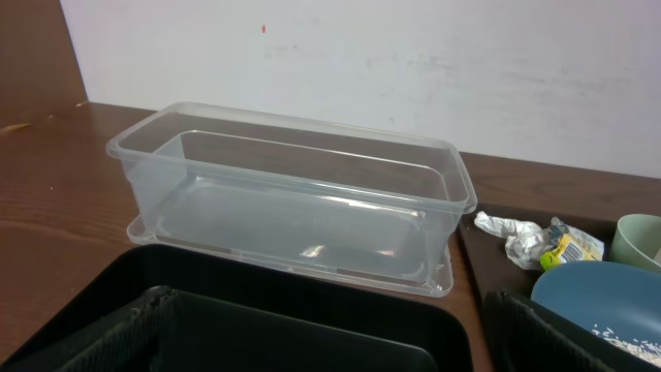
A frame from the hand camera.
Relative to my gripper, is the pale green cup at 632,251 on the left or the right?
Right.
Would the hand remain short of the pale green cup at 632,251 following a 30 cm forward move along its axis?
No.
